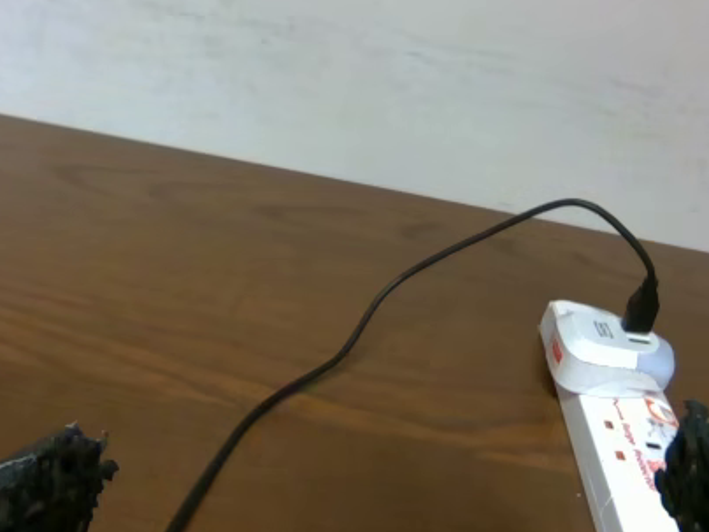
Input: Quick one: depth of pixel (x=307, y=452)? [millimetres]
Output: I'd estimate 297 millimetres.
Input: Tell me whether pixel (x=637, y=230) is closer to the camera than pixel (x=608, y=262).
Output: no
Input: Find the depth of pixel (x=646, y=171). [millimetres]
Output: The depth is 575 millimetres.
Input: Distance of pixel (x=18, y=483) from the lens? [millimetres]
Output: I'd say 80 millimetres.
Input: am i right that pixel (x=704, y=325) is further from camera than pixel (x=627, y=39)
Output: no
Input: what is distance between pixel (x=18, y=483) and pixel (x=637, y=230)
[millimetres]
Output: roughly 640 millimetres
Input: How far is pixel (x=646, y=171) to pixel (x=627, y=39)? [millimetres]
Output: Best guess: 134 millimetres.
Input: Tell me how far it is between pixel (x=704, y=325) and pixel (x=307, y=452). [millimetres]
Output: Looks like 340 millimetres.
